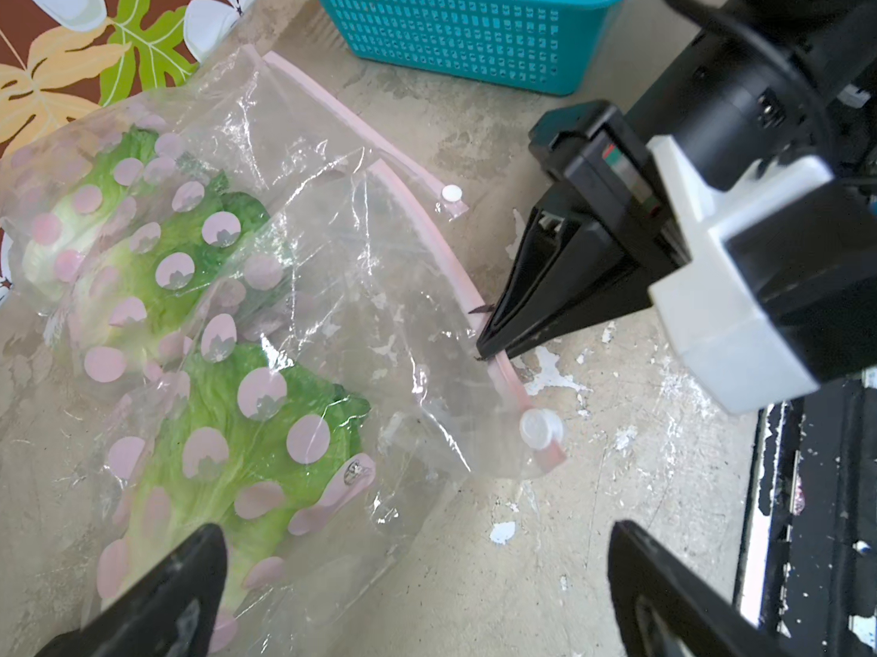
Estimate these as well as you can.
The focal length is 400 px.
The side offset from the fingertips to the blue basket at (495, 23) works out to 6.8 centimetres right.
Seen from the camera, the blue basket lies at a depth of 35.8 centimetres.
